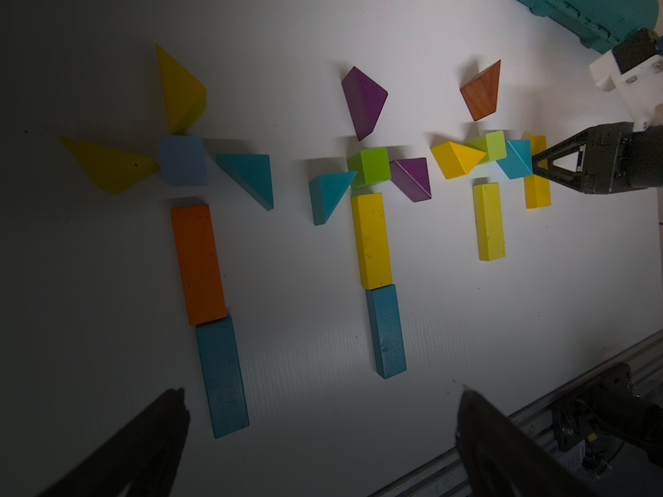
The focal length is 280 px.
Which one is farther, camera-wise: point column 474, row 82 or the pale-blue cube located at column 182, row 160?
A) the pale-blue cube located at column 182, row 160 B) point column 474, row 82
B
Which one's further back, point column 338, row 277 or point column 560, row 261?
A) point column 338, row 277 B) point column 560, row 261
B
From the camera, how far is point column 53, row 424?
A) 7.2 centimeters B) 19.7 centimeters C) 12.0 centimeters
B
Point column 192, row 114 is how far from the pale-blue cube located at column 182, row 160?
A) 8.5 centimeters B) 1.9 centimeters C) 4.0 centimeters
C
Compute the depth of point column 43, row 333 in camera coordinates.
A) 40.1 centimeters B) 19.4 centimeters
B
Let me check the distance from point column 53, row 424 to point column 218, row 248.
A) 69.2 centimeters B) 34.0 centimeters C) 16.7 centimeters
C
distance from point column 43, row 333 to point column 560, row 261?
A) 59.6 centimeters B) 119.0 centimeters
A
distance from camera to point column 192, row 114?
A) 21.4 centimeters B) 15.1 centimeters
A
